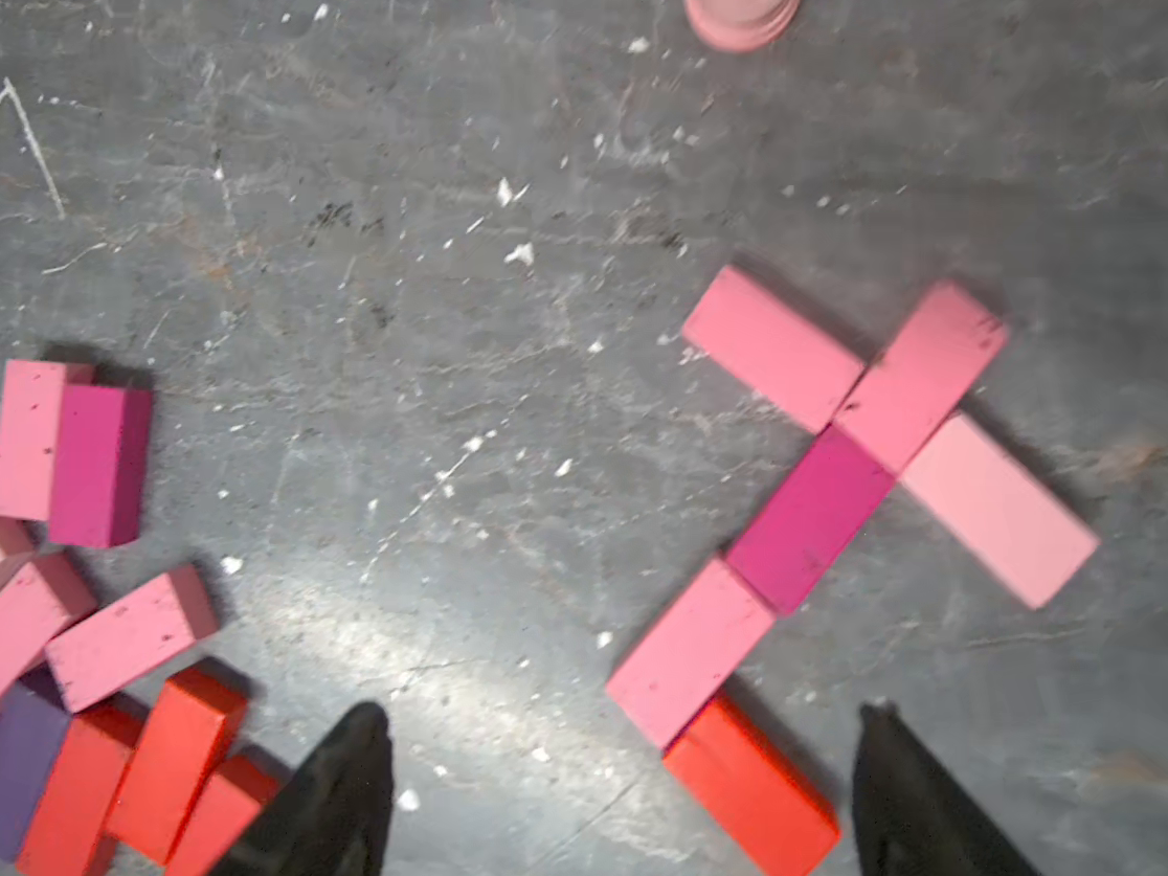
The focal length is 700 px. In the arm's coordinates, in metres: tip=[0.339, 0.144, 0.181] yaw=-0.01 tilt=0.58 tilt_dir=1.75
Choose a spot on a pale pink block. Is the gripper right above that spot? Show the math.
Pale pink block: pixel (992, 503)
Spot straight below the gripper: (690, 535)
Offset right in the image: about 0.100 m
Offset up in the image: about 0.014 m
Image right, in the arm's axes = (cos(yaw), sin(yaw)) = (cos(-0.01), sin(-0.01)) = (1.000, -0.010)
Image up, in the arm's axes = (-sin(yaw), cos(yaw)) = (0.010, 1.000)
Move = offset right * image right + offset up * image up = 0.100 * (1.000, -0.010) + 0.014 * (0.010, 1.000) = (0.100, 0.013) m
Target = tip + move = (0.339, 0.144) + (0.100, 0.013) = (0.439, 0.157) m
Distance to move = sqrt(0.100^2 + 0.013^2) = 0.101 m
Lined up (within 0.02 m)? 0.101 >= 0.02, so no
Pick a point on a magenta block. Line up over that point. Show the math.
Magenta block: pixel (106, 417)
Spot straight below the gripper: (690, 535)
Offset right in the image: about -0.232 m
Offset up in the image: about 0.038 m
Image right, in the arm's axes = (cos(yaw), sin(yaw)) = (cos(-0.01), sin(-0.01)) = (1.000, -0.010)
Image up, in the arm's axes = (-sin(yaw), cos(yaw)) = (0.010, 1.000)
Move = offset right * image right + offset up * image up = -0.232 * (1.000, -0.010) + 0.038 * (0.010, 1.000) = (-0.232, 0.040) m
Target = tip + move = (0.339, 0.144) + (-0.232, 0.040) = (0.107, 0.184) m
Distance to move = sqrt((-0.232)^2 + 0.040^2) = 0.235 m
Lined up to begin with (within 0.02 m)? 0.235 >= 0.02, so no
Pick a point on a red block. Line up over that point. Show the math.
Red block: pixel (197, 717)
Spot straight below the gripper: (690, 535)
Offset right in the image: about -0.185 m
Offset up in the image: about -0.067 m
Image right, in the arm's axes = (cos(yaw), sin(yaw)) = (cos(-0.01), sin(-0.01)) = (1.000, -0.010)
Image up, in the arm's axes = (-sin(yaw), cos(yaw)) = (0.010, 1.000)
Move = offset right * image right + offset up * image up = -0.185 * (1.000, -0.010) + (-0.067) * (0.010, 1.000) = (-0.186, -0.065) m
Target = tip + move = (0.339, 0.144) + (-0.186, -0.065) = (0.153, 0.079) m
Distance to move = sqrt((-0.186)^2 + (-0.065)^2) = 0.197 m
Lined up to begin with (within 0.02 m)? 0.197 >= 0.02, so no
